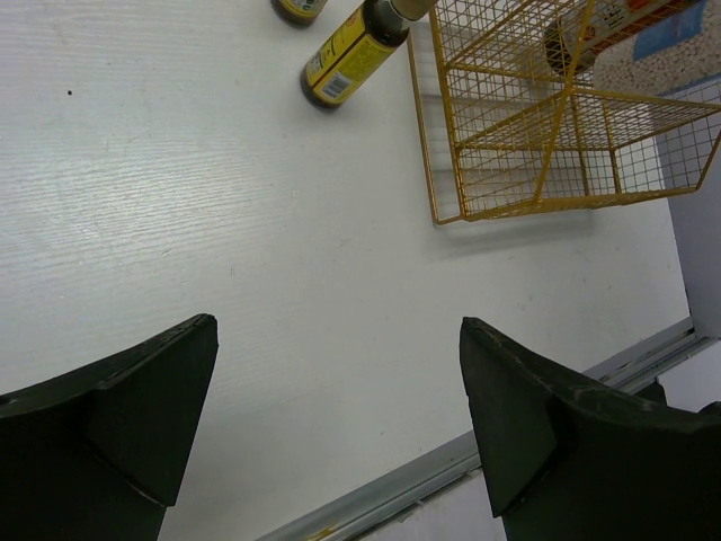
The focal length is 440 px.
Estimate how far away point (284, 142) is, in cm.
36.6
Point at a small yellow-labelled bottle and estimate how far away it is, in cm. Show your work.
Position in the image: (368, 36)
Opposite edges: (344, 23), (382, 61)
Size in the image = √((382 - 344)² + (61 - 23)²) = 54 px
Real size ≈ 3.7 cm
Depth = focal length × real size / size in the image = 440 × 3.7 / 54 = 30.1 cm
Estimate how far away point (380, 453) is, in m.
0.389
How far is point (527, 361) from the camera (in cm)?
10.1
